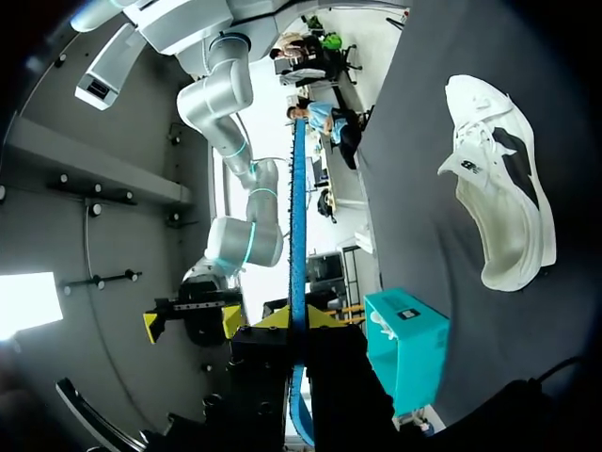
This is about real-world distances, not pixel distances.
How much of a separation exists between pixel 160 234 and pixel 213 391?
3.008 metres

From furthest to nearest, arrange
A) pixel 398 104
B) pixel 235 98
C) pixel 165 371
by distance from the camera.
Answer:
pixel 165 371, pixel 398 104, pixel 235 98

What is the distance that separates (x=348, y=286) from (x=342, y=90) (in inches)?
140.62

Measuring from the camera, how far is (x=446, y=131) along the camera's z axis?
0.266 meters

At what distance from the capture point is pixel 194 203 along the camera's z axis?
10.084ft

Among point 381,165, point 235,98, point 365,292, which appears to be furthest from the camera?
point 365,292

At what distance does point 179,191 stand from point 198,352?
275.1 centimetres

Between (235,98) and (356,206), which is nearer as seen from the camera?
(235,98)

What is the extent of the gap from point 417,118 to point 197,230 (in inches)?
133.10

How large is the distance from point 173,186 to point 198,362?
9.731 ft

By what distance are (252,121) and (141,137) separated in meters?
2.134

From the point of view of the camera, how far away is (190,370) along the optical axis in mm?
2299

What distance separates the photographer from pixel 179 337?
2.368m

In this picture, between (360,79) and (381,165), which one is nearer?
(381,165)

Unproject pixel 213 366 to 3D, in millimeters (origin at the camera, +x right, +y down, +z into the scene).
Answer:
(-1635, 2571, 2857)

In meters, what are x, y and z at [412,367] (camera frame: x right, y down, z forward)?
(0.265, 0.320, 0.327)

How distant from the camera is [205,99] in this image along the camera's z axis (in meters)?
0.339

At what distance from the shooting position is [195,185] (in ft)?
10.128

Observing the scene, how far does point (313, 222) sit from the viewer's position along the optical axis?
324.3 cm

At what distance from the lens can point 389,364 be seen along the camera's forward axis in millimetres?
581

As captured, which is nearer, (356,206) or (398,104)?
(398,104)

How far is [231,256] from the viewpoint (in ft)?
1.378

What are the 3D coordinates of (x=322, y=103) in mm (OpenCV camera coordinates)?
(277, -1555, 2056)
